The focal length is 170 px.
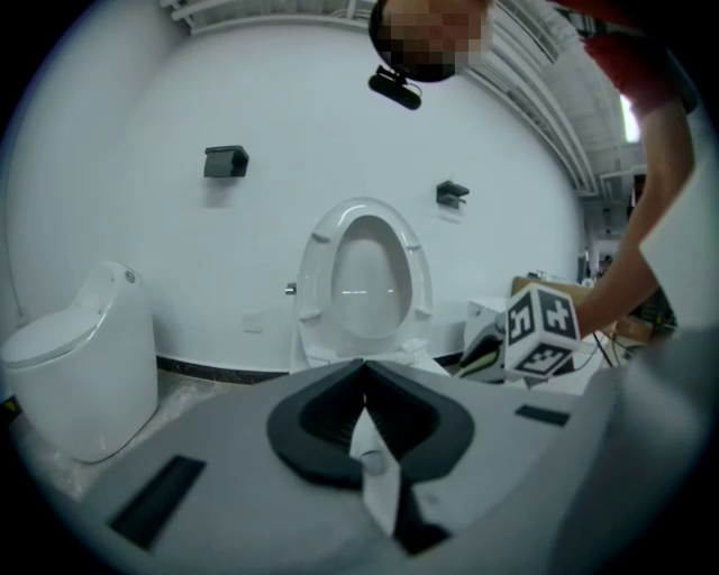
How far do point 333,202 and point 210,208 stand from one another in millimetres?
551

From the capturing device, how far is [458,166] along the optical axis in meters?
0.82

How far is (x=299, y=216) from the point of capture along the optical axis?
2.182 ft

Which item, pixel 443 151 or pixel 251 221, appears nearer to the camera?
pixel 251 221

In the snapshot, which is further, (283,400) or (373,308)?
(373,308)

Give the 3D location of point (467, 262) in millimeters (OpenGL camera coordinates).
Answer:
(670, 143, -936)

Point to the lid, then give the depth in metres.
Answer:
[362,282], 0.456 metres

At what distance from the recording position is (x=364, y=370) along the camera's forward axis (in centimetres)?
9.9

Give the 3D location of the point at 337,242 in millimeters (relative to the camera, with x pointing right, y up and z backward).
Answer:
(-53, 103, -391)

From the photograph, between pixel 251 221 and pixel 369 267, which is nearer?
pixel 369 267

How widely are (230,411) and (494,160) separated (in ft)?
5.52

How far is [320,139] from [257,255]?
23.54 inches

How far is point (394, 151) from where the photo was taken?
0.71 metres

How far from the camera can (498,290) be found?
1060mm

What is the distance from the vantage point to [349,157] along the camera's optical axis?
66.9cm

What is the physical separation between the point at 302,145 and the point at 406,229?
24.67 inches

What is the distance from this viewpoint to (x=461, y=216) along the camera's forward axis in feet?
2.86

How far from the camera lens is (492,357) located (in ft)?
0.69
